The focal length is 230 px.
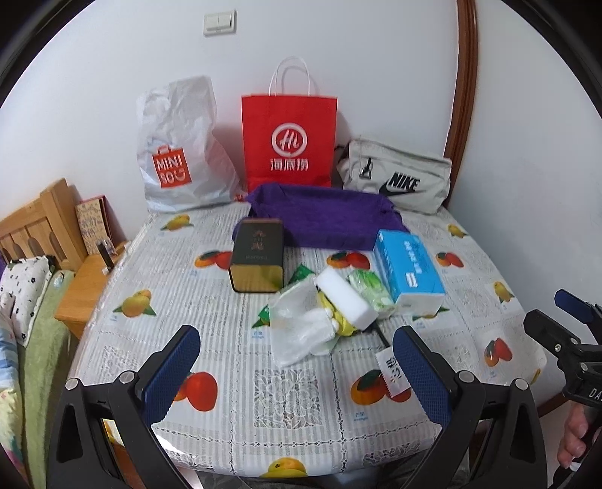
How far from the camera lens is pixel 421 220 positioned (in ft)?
1.871

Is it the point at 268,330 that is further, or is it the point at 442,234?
the point at 442,234

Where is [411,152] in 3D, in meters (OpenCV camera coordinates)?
(0.318, -0.307, 0.539)

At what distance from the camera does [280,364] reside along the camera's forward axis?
0.272 m

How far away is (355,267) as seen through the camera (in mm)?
416

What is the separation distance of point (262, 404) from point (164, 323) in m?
0.190

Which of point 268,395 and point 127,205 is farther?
point 127,205

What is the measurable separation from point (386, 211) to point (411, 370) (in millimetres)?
513

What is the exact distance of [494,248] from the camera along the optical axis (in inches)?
21.70

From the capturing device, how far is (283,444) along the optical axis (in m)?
0.196

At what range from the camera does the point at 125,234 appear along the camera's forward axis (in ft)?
2.368

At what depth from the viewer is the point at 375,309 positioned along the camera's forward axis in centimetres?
28.4

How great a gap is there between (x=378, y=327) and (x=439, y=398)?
0.267 meters

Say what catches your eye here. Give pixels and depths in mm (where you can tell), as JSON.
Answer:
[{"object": "white sponge block", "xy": [344, 297], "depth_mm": 263}, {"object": "Miniso bag", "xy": [180, 158], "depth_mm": 418}, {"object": "dark tin box", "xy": [257, 259], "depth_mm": 327}, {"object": "wooden bedside stand", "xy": [87, 286]}, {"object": "red paper bag", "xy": [289, 139], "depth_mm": 506}, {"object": "purple cloth tray", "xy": [323, 216], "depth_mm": 530}]

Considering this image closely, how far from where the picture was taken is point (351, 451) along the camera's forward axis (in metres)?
0.189

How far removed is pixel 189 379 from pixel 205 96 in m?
0.516

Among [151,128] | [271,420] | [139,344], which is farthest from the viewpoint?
[151,128]

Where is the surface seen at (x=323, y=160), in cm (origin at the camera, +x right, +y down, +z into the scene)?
(6.5, -25.7, 54.5)
